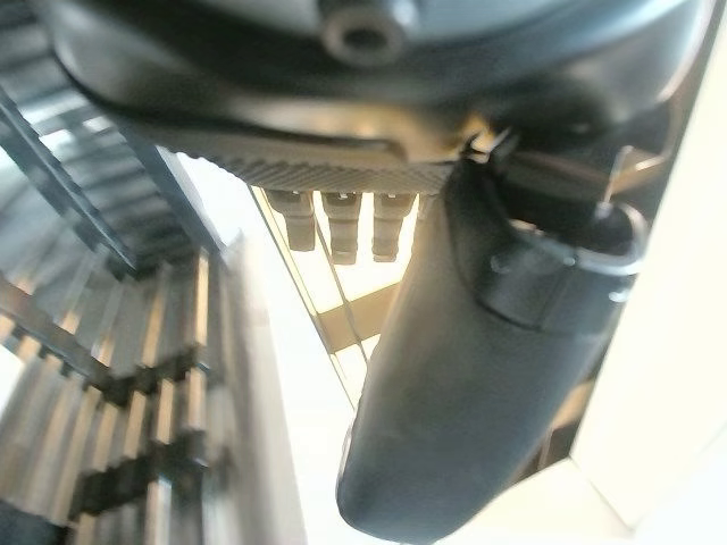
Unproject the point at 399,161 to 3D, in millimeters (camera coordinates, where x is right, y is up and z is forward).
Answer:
(4, 24, 64)

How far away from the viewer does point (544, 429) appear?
0.067m

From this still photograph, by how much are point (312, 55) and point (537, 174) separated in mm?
36

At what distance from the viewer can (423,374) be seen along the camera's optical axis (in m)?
0.064

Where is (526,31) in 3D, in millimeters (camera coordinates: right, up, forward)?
(19, 33, 43)

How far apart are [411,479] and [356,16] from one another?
0.084 meters

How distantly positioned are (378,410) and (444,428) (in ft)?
0.047

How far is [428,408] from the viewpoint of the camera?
0.067 meters

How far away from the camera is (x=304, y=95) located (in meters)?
0.051

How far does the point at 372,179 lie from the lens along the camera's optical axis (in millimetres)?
74

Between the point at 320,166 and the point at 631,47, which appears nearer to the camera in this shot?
the point at 631,47

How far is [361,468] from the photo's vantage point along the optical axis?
0.083 m

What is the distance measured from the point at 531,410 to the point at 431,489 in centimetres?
3.1

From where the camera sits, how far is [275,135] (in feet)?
0.188

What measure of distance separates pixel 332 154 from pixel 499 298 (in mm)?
38

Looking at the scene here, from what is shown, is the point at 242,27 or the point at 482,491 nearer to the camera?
the point at 242,27

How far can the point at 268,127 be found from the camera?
0.183ft

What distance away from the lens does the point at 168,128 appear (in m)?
0.059

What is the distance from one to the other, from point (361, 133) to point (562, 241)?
3.5cm

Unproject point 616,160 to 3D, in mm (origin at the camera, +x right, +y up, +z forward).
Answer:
(37, 20, 53)

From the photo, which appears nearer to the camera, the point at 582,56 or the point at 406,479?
the point at 582,56
